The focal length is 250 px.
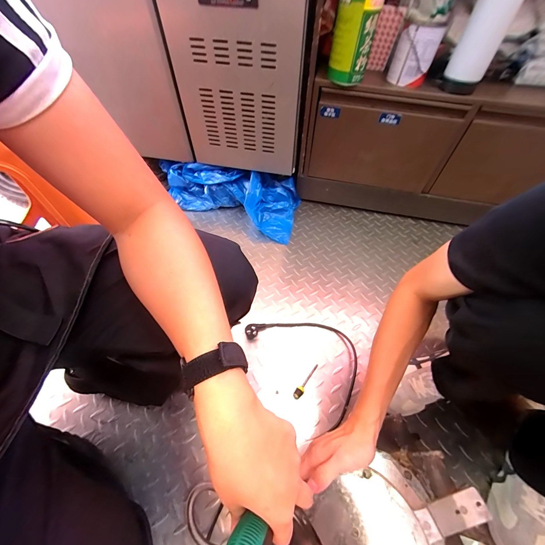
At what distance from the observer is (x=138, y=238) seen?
25.1 centimetres

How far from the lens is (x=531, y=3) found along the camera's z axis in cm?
58.9

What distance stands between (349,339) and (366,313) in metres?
0.107

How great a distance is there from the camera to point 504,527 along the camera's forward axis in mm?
448

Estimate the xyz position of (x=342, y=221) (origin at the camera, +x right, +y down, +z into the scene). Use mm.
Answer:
(264, -192, 951)

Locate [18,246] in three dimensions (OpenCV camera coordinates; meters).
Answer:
(-0.319, -0.033, 0.318)

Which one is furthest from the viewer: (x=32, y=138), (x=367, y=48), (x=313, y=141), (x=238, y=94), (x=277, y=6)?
(x=313, y=141)

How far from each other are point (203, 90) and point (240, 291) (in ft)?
2.167

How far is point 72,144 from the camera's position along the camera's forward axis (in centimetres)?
20.4

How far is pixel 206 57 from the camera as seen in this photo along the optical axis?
2.085 feet

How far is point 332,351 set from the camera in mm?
659

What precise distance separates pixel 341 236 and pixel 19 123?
2.755 ft

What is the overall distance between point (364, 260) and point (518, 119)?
521mm

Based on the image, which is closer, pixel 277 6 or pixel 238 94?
pixel 277 6

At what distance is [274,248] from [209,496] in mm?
659

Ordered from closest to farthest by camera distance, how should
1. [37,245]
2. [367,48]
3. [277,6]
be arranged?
[37,245] < [277,6] < [367,48]

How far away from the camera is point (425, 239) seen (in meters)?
0.887

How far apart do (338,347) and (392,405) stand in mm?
171

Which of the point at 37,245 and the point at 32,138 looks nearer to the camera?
the point at 32,138

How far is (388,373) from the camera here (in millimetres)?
411

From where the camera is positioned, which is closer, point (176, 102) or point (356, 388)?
point (356, 388)

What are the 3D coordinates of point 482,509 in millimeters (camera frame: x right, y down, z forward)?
(260, 294, 314)

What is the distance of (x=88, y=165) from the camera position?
0.214 m
